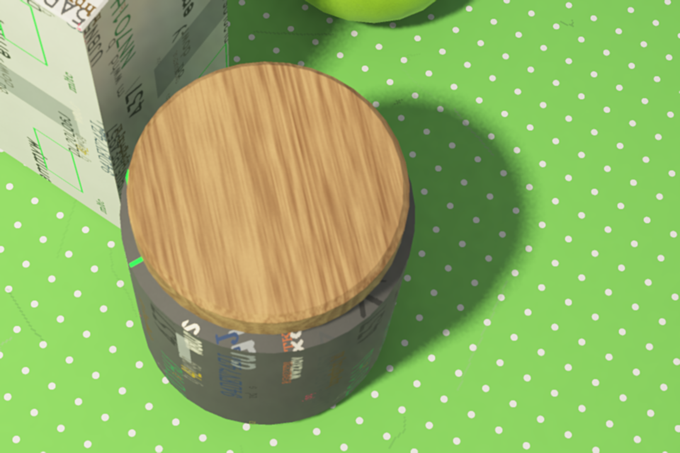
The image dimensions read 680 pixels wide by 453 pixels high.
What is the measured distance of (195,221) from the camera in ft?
1.40

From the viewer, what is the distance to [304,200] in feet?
1.41

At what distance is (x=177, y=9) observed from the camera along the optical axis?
0.46 metres

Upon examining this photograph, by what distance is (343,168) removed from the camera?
43.5cm

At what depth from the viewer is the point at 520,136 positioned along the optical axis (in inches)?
22.41

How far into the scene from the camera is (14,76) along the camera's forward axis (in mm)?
471

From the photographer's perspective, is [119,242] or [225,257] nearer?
[225,257]

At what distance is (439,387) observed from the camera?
0.53m

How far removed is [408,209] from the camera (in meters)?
0.43

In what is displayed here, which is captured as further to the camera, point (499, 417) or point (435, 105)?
point (435, 105)

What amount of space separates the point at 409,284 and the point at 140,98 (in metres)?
0.13

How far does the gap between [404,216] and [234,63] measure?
164 millimetres

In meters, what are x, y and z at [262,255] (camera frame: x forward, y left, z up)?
(0.424, 0.022, -0.008)

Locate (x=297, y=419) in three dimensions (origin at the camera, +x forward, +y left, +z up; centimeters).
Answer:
(51.7, 1.5, -6.6)

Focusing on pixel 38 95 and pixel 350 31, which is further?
pixel 350 31

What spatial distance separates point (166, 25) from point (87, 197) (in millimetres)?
102

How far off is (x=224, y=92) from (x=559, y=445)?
182mm

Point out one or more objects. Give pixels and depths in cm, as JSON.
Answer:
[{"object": "jar", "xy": [266, 239], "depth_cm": 42.6}]
